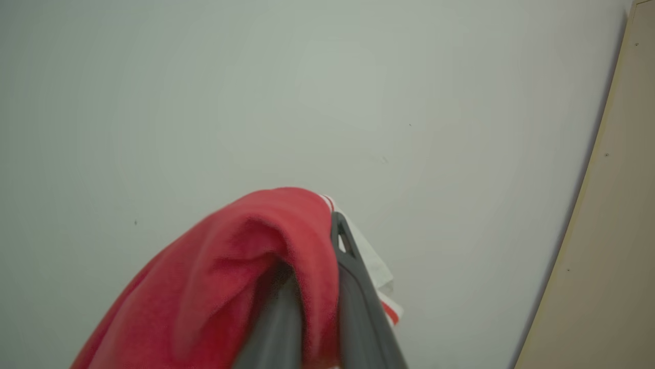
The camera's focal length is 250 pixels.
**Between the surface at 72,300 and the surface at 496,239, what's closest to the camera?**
the surface at 72,300

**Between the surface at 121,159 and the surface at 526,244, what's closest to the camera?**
the surface at 121,159

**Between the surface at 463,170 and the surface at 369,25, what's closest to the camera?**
the surface at 369,25

